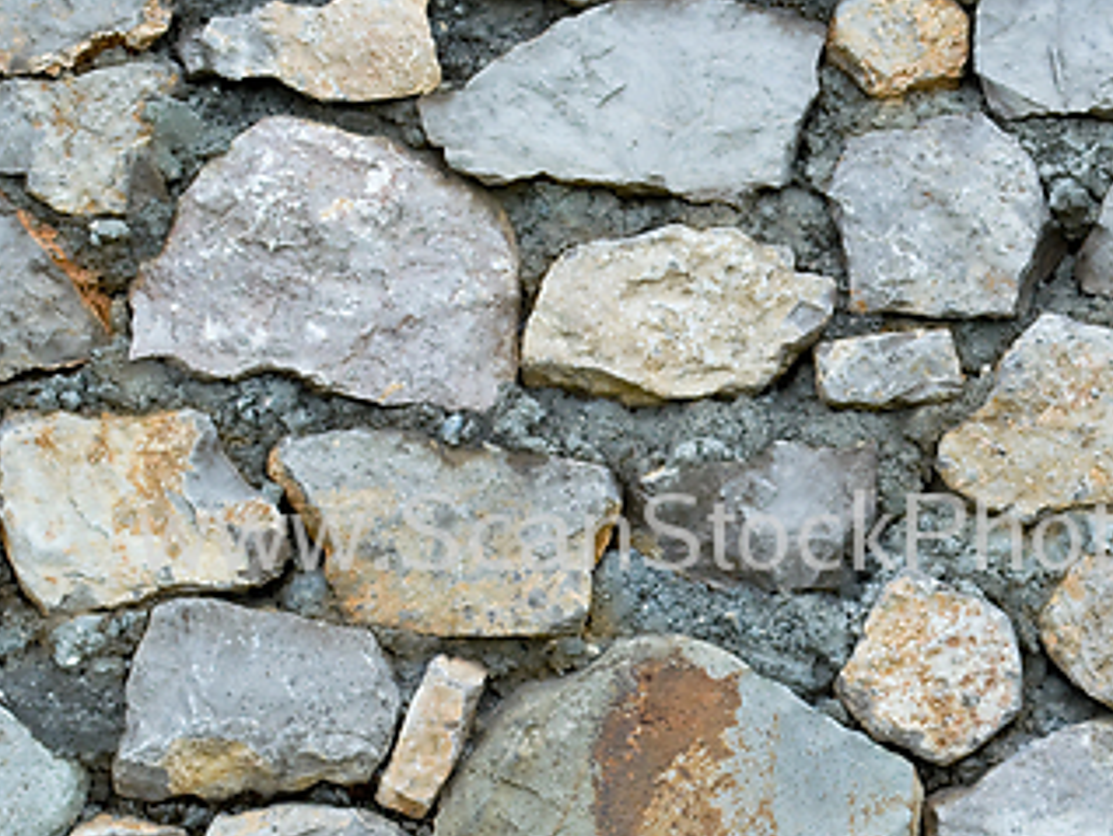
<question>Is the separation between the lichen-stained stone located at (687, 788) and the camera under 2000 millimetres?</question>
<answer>Yes</answer>
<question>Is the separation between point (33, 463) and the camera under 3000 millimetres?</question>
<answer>Yes</answer>
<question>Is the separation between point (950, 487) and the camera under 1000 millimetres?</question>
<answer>No</answer>
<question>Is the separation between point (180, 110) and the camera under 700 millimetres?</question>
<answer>No</answer>
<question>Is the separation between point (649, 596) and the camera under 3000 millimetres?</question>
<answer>Yes</answer>
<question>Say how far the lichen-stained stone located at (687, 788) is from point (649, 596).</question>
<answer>I'd say 15.6 centimetres.</answer>
